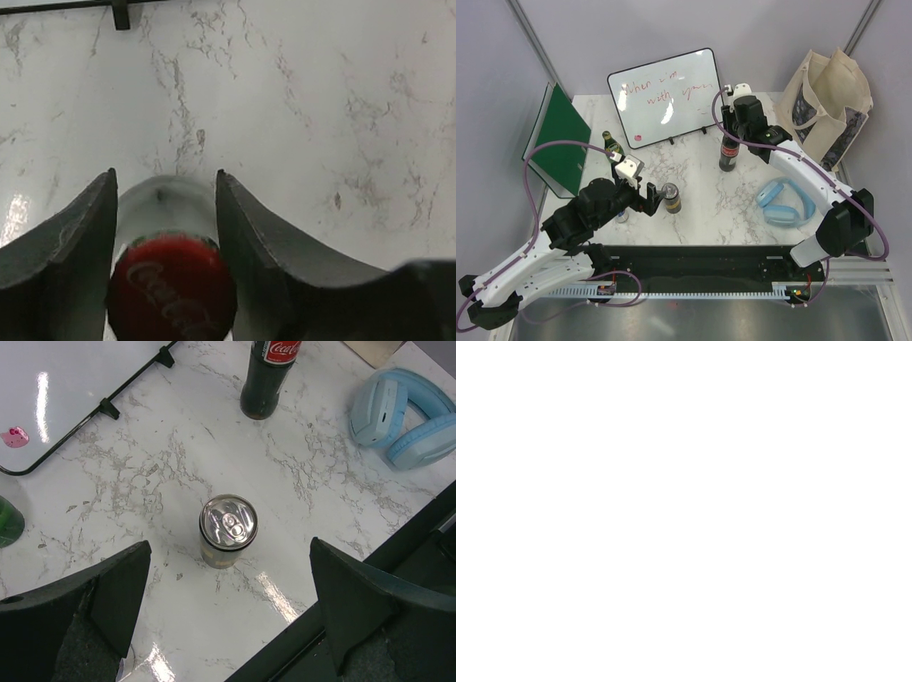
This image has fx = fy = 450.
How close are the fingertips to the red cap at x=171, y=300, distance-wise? roughly 2 inches
